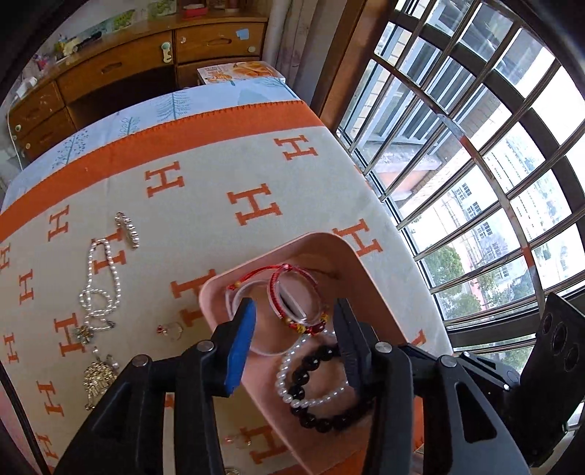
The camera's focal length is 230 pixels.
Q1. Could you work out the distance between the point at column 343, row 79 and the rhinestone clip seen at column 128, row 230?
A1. Approx. 0.771 m

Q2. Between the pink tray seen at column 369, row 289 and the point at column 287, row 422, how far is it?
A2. Approx. 0.141 m

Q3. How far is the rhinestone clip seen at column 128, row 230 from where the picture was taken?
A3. Approx. 0.194 m

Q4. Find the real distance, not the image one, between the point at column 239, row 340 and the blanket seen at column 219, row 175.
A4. Approx. 0.206 m

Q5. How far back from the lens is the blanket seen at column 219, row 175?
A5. Approx. 0.242 m

